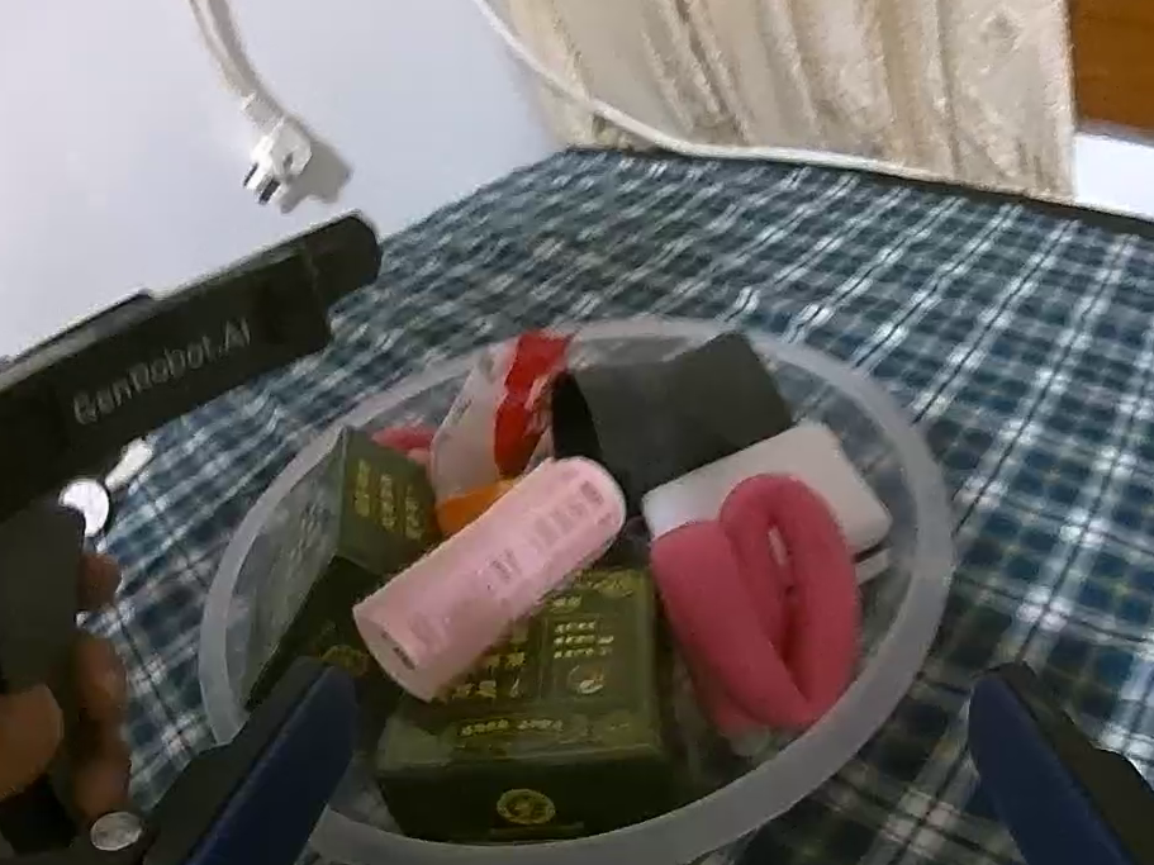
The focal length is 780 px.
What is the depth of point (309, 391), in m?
0.377
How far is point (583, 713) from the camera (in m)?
0.160
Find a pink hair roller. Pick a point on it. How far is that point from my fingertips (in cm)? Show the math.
Where the fingertips would meet: at (664, 658), depth ~ 12.9 cm
Pink hair roller: at (764, 622), depth ~ 16.9 cm
Ahead = object depth - fingertip depth = 16.9 - 12.9 = 4.0 cm
Right of the fingertips ~ 2.3 cm
Down from the fingertips ~ 0.3 cm
Straight-line distance = sqrt(ahead**2 + right**2 + down**2) = sqrt(4.0**2 + 2.3**2 + 0.3**2) = 4.6 cm
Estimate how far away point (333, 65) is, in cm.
49.4
